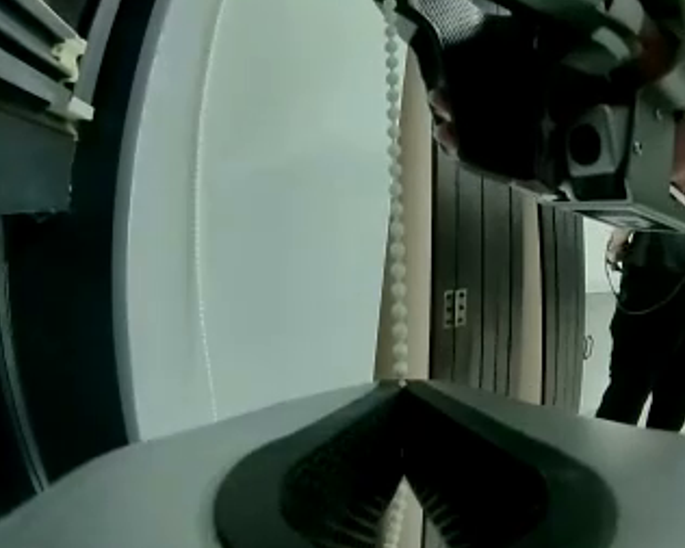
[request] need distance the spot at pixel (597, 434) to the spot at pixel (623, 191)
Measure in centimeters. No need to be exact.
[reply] approx. 11 centimeters
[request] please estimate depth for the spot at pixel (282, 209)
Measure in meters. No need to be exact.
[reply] approx. 0.29 meters
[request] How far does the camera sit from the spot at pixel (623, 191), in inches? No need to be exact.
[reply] approx. 4 inches
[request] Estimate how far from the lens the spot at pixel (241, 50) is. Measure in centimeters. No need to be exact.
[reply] approx. 26 centimeters
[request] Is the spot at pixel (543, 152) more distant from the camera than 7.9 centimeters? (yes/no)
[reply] yes
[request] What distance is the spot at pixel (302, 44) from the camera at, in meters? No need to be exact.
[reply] approx. 0.26 meters
